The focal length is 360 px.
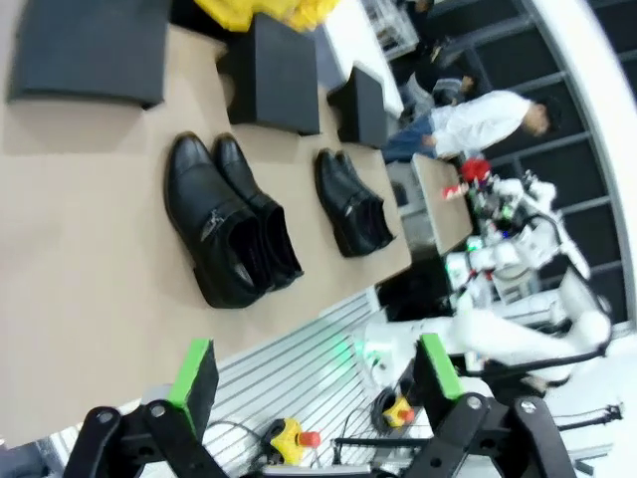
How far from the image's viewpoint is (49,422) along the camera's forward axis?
276 mm

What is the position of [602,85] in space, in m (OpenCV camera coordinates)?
(3.197, -1.790, 2.851)

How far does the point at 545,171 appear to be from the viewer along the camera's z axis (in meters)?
3.65

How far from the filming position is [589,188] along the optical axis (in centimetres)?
333.2

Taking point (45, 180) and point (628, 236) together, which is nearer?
point (45, 180)

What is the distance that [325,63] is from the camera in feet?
3.62

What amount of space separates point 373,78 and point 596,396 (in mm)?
3195

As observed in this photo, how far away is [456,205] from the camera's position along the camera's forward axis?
8.406 ft

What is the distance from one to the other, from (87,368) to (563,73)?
4.84m

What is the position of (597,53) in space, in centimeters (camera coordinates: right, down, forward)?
(319.8, -218.5, 279.2)

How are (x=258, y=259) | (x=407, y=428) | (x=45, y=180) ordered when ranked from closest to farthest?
(x=45, y=180) → (x=258, y=259) → (x=407, y=428)

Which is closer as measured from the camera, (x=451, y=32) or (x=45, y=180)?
(x=45, y=180)

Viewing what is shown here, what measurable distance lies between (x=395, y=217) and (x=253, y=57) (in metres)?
0.74

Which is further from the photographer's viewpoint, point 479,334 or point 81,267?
point 479,334

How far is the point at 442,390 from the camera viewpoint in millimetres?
100

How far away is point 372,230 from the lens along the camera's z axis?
82.2cm

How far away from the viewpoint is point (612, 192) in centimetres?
307.8

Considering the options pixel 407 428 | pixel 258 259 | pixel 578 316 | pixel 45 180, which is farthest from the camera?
pixel 407 428

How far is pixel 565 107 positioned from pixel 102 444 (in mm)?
4727

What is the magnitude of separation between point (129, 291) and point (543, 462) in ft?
1.47

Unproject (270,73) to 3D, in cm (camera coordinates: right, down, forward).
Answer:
(-8.9, -32.0, 61.9)

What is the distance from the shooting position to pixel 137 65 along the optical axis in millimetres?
391

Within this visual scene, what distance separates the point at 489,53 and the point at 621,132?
1.91 metres
